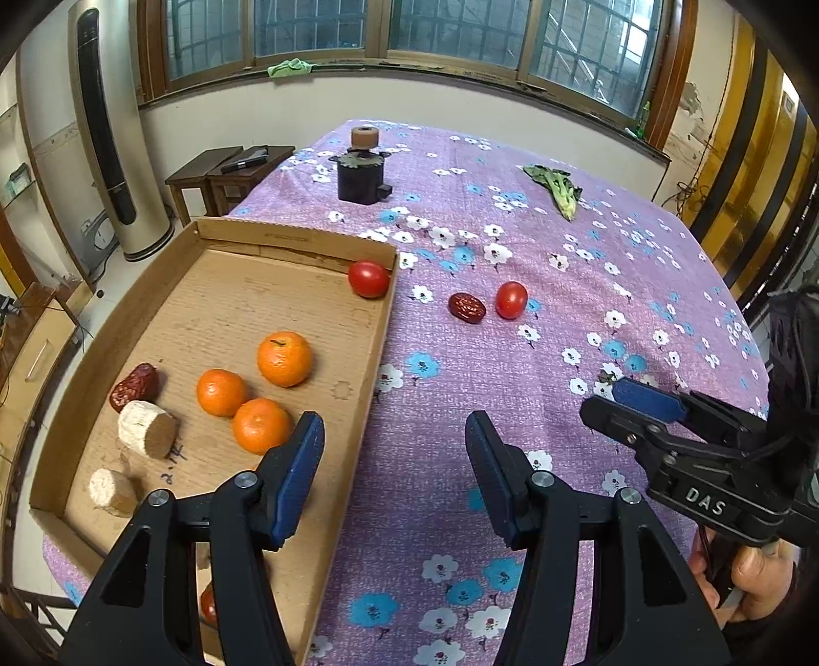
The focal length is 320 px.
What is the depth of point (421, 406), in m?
0.208
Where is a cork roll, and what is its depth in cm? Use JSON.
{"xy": [365, 138], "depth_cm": 31.0}
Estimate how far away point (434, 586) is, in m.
0.135
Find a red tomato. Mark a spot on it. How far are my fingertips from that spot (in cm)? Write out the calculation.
Where the fingertips would meet: at (393, 418), depth ≈ 13.1 cm
Red tomato: at (369, 279), depth ≈ 24.4 cm
Ahead = object depth - fingertip depth = 24.4 - 13.1 = 11.3 cm
Right of the fingertips ≈ -1.9 cm
Down from the fingertips ≈ -7.9 cm
Distance = sqrt(ahead^2 + right^2 + down^2) = sqrt(11.3^2 + (-1.9)^2 + (-7.9)^2) = 13.9 cm
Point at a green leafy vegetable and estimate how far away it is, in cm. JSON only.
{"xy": [558, 190], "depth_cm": 42.9}
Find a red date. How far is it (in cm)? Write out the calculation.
Location: (467, 308)
Opposite edges: (448, 299), (484, 316)
Span in pixels = sqrt((484 - 448)^2 + (316 - 299)^2) = 40 px
Actual span ≈ 3.3 cm
Distance from the camera = focal length * actual span / span in pixels = 320 * 3.3 / 40 = 26.4 cm
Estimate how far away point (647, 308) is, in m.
0.261
